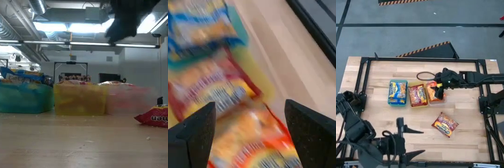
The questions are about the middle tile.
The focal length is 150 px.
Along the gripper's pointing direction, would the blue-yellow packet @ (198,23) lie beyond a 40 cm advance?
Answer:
No.
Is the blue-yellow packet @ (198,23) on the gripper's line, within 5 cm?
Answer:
No.
